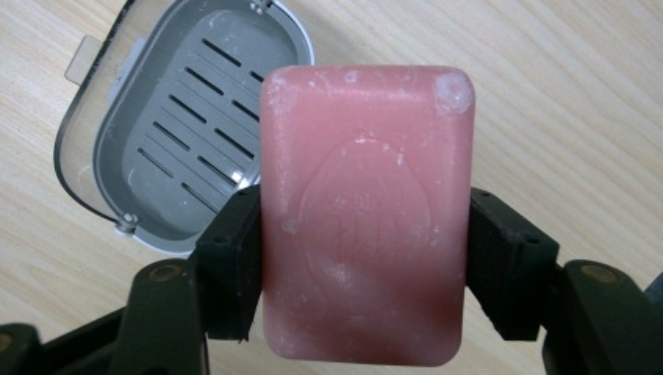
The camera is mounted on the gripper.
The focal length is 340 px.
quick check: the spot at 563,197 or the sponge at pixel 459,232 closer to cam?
I can't answer that: there isn't a sponge in the photo.

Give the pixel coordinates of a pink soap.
365,227

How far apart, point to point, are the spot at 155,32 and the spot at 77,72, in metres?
0.077 m

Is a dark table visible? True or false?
false

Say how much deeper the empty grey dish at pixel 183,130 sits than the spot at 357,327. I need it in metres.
0.086 m

